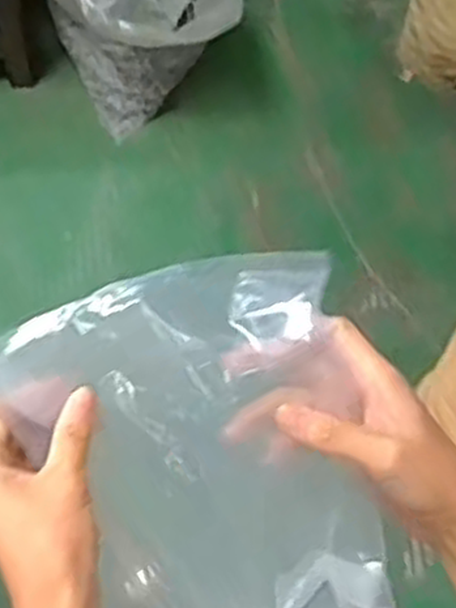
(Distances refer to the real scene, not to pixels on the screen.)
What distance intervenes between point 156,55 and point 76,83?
16.9 cm

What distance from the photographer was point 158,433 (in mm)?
447

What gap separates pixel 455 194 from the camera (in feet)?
5.399

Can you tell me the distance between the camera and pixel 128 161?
1615 mm

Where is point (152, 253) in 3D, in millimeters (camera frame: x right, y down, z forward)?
(-135, -88, 1569)

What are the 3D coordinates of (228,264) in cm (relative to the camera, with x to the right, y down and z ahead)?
(0.0, -1.9, 43.5)

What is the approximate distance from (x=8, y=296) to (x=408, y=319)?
0.692m

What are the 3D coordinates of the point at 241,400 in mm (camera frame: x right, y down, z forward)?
(7, 49, 447)

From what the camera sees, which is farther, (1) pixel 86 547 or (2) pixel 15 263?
(2) pixel 15 263

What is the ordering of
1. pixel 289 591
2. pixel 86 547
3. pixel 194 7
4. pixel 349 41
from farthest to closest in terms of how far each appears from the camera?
1. pixel 349 41
2. pixel 194 7
3. pixel 289 591
4. pixel 86 547

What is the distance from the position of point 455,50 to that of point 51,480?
1453 mm

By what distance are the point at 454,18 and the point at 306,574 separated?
1.390 meters

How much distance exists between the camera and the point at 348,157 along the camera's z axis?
1.645 m

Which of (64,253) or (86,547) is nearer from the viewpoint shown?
(86,547)

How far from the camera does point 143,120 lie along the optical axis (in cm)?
162.6

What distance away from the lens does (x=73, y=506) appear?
0.404 meters

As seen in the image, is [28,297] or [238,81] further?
[238,81]

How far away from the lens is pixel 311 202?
5.436 ft

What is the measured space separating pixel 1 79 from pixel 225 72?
428 mm

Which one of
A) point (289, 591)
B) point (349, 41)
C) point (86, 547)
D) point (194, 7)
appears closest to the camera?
point (86, 547)

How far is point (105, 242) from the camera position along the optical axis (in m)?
1.578

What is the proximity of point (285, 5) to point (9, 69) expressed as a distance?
1.757 ft

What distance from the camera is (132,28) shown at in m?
1.398
